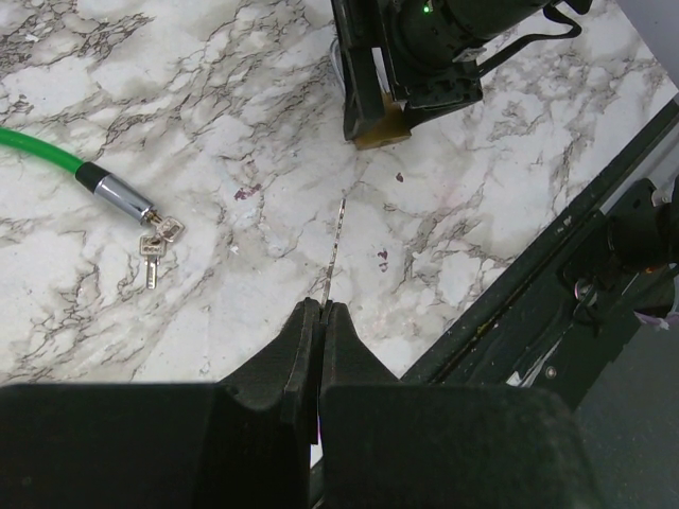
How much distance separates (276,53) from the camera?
0.38 meters

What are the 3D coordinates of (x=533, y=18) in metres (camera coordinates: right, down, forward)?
(0.232, -0.295, 0.503)

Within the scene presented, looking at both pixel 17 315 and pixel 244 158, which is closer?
pixel 17 315

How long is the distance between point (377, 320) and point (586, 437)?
25.2cm

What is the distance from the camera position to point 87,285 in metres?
0.30

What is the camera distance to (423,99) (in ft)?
1.01

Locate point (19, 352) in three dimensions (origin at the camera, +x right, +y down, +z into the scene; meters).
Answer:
(-0.220, 0.063, 0.280)

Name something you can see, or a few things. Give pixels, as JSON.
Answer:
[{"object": "green cord", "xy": [42, 152]}, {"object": "key", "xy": [336, 244]}, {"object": "padlock", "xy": [382, 129]}]

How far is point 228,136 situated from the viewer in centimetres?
35.4

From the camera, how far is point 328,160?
1.247ft

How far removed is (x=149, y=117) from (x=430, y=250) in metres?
0.27

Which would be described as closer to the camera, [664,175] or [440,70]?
[440,70]

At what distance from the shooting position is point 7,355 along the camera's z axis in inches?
10.92

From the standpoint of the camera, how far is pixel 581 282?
44.2 cm

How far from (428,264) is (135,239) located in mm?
252

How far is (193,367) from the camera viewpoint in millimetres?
313

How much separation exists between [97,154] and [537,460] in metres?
0.36
